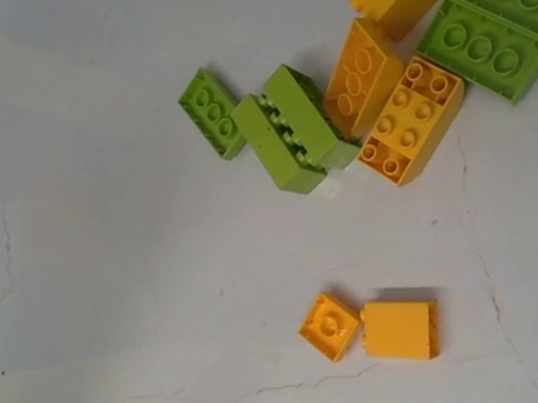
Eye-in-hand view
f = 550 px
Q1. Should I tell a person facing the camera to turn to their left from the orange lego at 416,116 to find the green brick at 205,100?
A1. no

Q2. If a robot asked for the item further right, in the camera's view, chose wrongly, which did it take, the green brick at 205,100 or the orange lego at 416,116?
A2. the green brick

